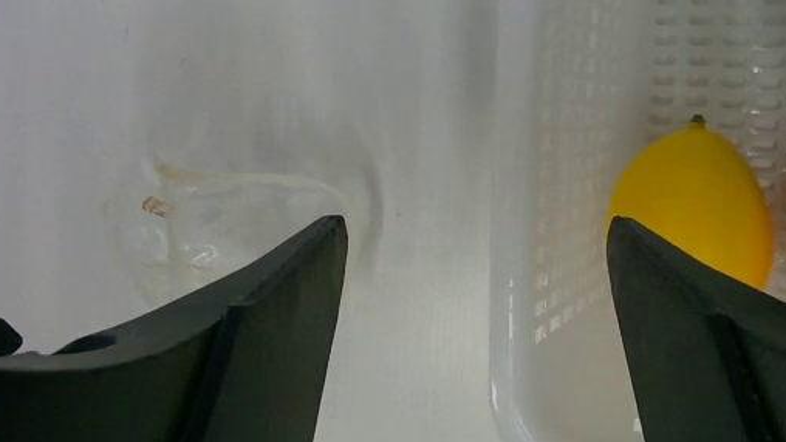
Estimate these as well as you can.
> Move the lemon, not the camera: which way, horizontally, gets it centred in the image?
left
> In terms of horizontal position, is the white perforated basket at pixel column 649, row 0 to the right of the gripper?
yes
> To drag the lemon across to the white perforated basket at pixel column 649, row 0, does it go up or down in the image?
up
